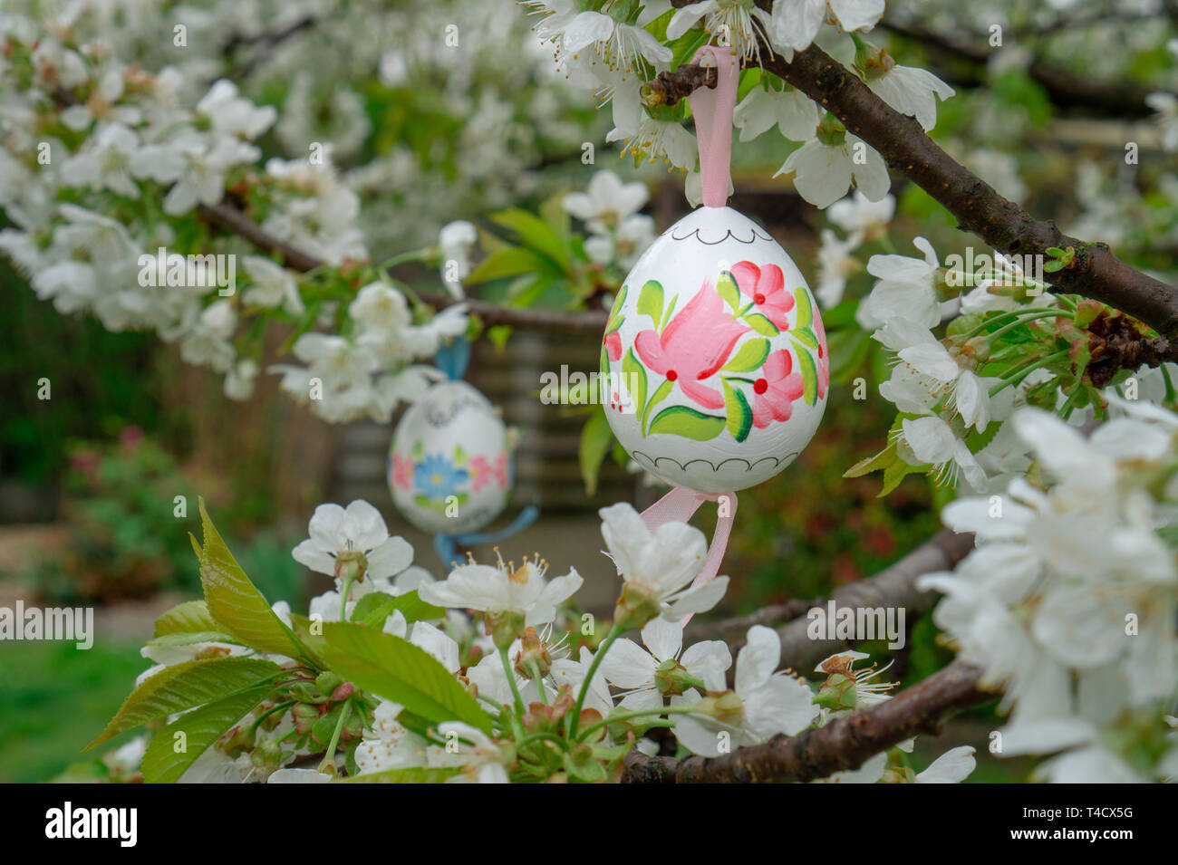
If I drew a straight line from the blue ribbon at pixel <478, 538> to the pink ribbon at pixel <717, 124>, how long would it be in cm? Roughly is fine.
28 cm
please estimate depth for the blue ribbon at pixel <478, 538>
(Unit: cm) Roughly is fine.
52 cm
Camera distance of point <671, 336> in cm? Roughly is fine.
28 cm
quick q: the tree branch at pixel <436, 302> under 100 cm from the cam? Reply YES or NO.
YES
Point <448, 466> farther than the green leaf at pixel <184, 688> by in cm? Roughly is fine.
23 cm
If you stretched a string from the green leaf at pixel <184, 688> straight to point <1134, 497>, how long would it be in cm? Roughly is fine.
18 cm
Please report the distance between the lens and the pink ribbon at pixel <717, 124>. (Unit: cm) Roughly is fine.
28 cm
